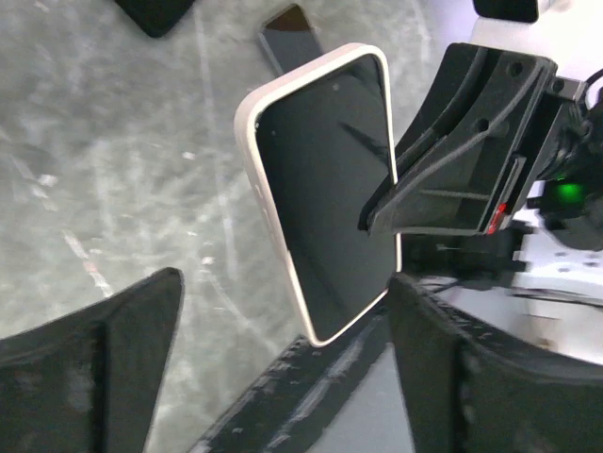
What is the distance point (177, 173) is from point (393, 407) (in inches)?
16.97

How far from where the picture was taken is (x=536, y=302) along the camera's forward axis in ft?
3.060

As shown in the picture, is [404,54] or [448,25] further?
[448,25]

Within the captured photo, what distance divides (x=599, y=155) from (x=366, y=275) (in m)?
0.181

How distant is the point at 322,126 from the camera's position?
167 millimetres

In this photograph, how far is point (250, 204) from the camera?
15.83 inches

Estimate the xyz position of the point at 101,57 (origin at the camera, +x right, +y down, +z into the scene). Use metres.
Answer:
(-0.154, -0.130, 0.310)

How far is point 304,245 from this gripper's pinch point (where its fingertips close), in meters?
0.038

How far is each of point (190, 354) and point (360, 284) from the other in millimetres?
202

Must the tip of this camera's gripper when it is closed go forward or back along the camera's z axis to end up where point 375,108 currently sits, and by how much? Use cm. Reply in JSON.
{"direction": "forward", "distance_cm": 3.1}

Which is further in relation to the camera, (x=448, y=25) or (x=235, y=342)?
(x=448, y=25)

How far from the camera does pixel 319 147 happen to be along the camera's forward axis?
170 mm

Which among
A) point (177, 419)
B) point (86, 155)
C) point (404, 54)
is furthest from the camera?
point (404, 54)

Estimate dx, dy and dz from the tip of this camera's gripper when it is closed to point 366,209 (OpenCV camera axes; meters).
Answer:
(0.040, -0.027, 0.057)

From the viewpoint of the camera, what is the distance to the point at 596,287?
424 millimetres

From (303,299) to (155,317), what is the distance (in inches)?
3.51

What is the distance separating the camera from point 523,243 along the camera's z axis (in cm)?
46.4

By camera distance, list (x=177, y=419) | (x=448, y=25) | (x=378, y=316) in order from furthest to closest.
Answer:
(x=448, y=25), (x=378, y=316), (x=177, y=419)

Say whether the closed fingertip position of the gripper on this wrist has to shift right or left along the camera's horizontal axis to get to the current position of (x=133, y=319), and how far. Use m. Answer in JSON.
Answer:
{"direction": "left", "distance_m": 0.037}

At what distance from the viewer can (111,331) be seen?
9.4 centimetres

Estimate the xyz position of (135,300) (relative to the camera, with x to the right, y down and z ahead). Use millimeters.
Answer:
(-44, 20, 108)

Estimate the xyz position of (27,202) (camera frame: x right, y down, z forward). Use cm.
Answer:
(-18.9, -1.7, 27.8)

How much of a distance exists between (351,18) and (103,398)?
523 mm

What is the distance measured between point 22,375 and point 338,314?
17.7 centimetres

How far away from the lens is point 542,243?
454mm

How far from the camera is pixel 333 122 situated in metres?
0.169

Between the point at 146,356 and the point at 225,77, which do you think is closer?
the point at 146,356
